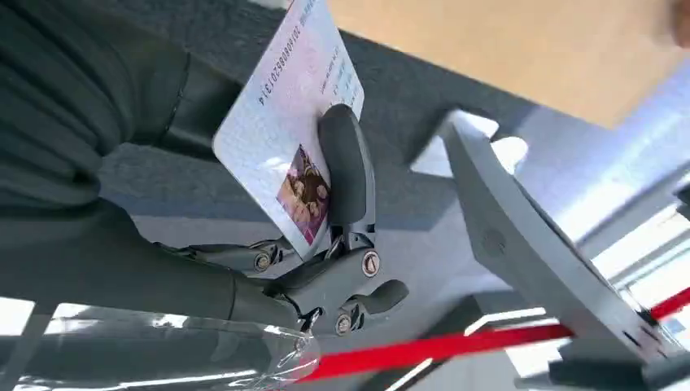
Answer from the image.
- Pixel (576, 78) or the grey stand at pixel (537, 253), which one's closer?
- Of the grey stand at pixel (537, 253) and pixel (576, 78), the shallower in depth is pixel (576, 78).
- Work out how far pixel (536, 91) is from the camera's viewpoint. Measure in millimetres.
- Judging by eye, pixel (536, 91) is 383 mm from the camera.
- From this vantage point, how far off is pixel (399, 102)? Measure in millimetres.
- Pixel (399, 102) lies at roughly 1319 mm from the camera.
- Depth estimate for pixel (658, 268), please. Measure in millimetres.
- Pixel (658, 268) lies at roughly 3045 mm from the camera.
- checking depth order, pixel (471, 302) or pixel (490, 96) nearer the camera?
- Between pixel (471, 302) and pixel (490, 96), the one that comes first in depth is pixel (490, 96).
